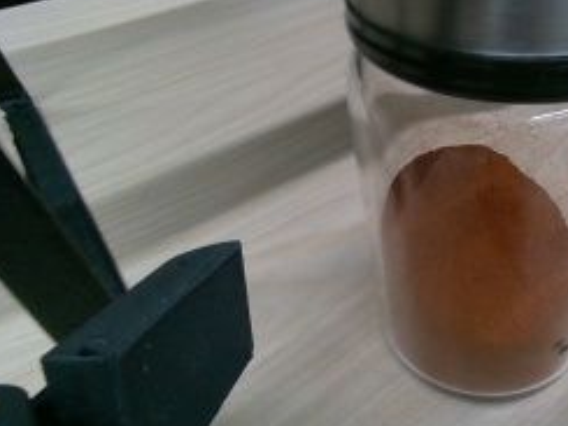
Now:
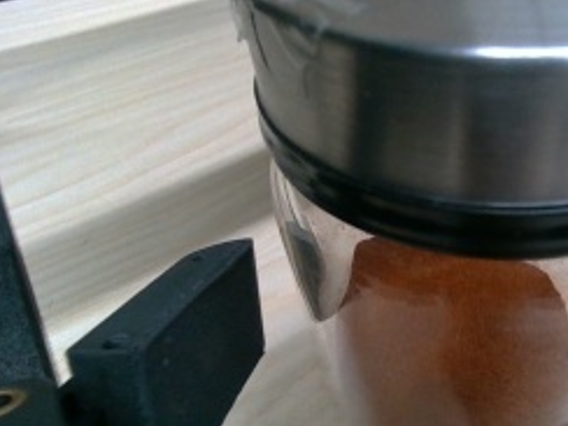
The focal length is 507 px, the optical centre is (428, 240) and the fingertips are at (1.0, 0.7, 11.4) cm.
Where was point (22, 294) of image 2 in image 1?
[95, 239]
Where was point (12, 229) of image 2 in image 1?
[78, 189]
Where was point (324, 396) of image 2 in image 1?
[371, 307]
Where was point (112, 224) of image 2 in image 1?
[167, 183]
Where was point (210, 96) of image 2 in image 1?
[243, 76]
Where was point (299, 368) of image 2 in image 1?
[348, 288]
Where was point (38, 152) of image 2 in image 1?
[92, 126]
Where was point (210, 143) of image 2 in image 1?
[247, 115]
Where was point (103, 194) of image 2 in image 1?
[155, 159]
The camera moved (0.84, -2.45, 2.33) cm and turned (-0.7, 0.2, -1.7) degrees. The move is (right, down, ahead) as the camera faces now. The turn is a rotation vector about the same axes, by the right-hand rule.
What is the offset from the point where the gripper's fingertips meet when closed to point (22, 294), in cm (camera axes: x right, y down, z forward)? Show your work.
In image 1: (95, 239)
Lens distortion: small
Without the rotation = (95, 239) rotated by (0.7, -0.2, 1.7) degrees = (93, 223)
Shift in x = 93 - 22 = 71 px
Pixels from centre = 93 - 428 = -335 px
Depth = (focal length · move right - pixels from centre · move ahead) / shift = (507 · 0.84 - (-335) · 2.33) / 71 = (425.88 - (-780.55)) / 71 = 1206.43 / 71 = 17.0 cm
Right of the camera ≈ -13.8 cm
Down from the camera ≈ 1.8 cm
From the fingertips = (right, down, depth) - fingertips = (-13.8, 1.8, 17.0) - (1.0, 0.7, 11.4) = (-14.8, 1.1, 5.6) cm
Is that point where the fingertips would close? no
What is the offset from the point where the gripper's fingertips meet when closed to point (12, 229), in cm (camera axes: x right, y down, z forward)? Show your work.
In image 1: (78, 189)
Lens distortion: small
Without the rotation = (78, 189) rotated by (0.7, -0.2, 1.7) degrees = (77, 172)
Shift in x = 77 - 12 = 65 px
Pixels from centre = 77 - 428 = -351 px
Depth = (focal length · move right - pixels from centre · move ahead) / shift = (507 · 0.84 - (-351) · 2.33) / 65 = (425.88 - (-817.83)) / 65 = 1243.71 / 65 = 19.1 cm
Right of the camera ≈ -15.9 cm
Down from the camera ≈ -0.4 cm
From the fingertips = (right, down, depth) - fingertips = (-15.9, -0.4, 19.1) - (1.0, 0.7, 11.4) = (-16.9, -1.1, 7.7) cm
Is that point where the fingertips would close? no
